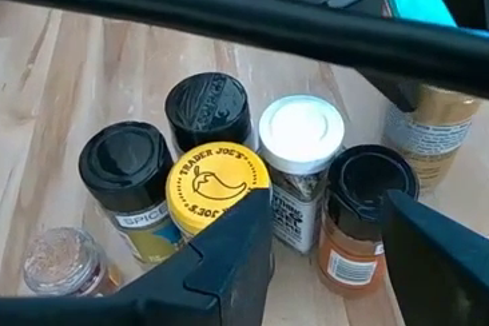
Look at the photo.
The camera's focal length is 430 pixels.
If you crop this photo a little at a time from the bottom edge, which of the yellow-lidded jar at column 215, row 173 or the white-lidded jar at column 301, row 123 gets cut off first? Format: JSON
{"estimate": "the yellow-lidded jar"}
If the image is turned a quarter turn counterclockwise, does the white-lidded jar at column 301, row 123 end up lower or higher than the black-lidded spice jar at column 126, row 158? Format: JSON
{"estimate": "higher"}
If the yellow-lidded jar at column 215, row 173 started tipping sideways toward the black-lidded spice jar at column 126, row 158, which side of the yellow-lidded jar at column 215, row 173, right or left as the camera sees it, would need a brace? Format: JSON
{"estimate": "left"}
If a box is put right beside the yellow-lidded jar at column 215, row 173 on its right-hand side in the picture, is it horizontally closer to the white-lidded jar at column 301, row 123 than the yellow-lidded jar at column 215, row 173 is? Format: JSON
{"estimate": "yes"}
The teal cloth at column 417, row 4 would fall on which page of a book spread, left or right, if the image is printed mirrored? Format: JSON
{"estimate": "left"}
